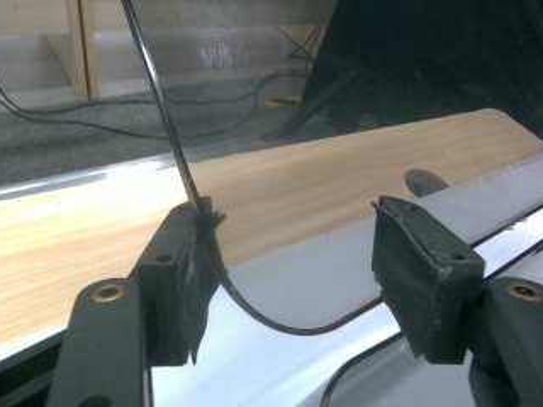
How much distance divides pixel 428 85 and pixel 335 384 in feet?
0.496

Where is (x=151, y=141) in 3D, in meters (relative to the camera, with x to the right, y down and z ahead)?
(-0.406, -0.210, 1.229)

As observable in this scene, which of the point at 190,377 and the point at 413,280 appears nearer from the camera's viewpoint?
the point at 413,280

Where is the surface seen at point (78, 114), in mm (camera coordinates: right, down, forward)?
(-650, -301, 1208)

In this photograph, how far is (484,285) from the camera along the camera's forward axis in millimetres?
72

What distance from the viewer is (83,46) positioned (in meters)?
1.138

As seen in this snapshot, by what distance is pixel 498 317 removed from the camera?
0.214 feet

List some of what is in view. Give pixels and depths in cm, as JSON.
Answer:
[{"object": "wooden board", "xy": [26, 255], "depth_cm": 19.8}]

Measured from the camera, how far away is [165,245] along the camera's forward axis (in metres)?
0.081

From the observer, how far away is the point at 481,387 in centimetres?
7.1

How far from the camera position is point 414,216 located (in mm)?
92

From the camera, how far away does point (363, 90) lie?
0.559 ft

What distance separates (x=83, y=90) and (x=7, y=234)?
1225 millimetres

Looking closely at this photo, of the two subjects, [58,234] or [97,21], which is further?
[97,21]

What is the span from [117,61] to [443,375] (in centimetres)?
159.6

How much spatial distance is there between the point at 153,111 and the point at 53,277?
49.05 inches

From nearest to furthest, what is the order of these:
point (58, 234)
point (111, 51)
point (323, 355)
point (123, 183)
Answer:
1. point (323, 355)
2. point (58, 234)
3. point (123, 183)
4. point (111, 51)

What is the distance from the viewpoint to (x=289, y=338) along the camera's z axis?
18.6cm
